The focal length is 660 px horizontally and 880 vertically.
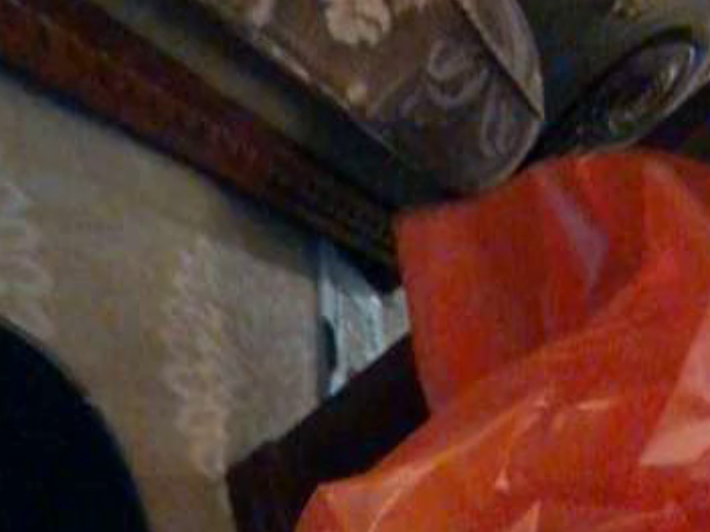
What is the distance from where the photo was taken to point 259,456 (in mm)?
791

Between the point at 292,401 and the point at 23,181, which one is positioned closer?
the point at 23,181

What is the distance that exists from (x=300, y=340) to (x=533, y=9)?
1.927ft

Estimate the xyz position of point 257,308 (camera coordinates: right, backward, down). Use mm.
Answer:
(-156, -1037, 51)

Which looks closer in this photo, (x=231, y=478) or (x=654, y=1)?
(x=231, y=478)

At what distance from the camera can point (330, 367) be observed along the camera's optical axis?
1146mm

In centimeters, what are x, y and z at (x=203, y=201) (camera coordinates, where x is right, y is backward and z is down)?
(-24.1, -103.3, -7.7)

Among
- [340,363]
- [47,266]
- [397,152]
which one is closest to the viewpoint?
[47,266]

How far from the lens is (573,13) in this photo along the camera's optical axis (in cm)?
120.4

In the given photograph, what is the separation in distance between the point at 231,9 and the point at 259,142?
30.2cm

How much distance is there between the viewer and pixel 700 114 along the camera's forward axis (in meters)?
0.634

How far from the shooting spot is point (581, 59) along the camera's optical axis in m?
1.217

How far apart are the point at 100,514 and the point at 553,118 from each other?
1072mm

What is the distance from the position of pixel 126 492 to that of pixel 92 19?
0.505 metres

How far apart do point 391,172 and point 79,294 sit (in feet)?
1.886

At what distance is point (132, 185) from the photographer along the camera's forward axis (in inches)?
35.58

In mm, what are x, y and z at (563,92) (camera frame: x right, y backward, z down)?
(357, -1244, -224)

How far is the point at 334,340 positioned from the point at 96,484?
829 mm

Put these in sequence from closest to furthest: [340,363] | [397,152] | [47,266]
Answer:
[47,266]
[397,152]
[340,363]

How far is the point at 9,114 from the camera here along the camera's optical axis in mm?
762

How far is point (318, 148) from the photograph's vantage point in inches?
40.85

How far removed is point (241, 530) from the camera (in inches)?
30.52

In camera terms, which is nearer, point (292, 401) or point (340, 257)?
point (292, 401)
